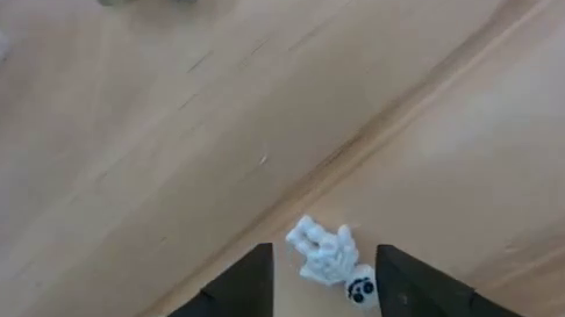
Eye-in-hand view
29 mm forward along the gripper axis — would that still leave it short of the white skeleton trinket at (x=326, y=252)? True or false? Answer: False.
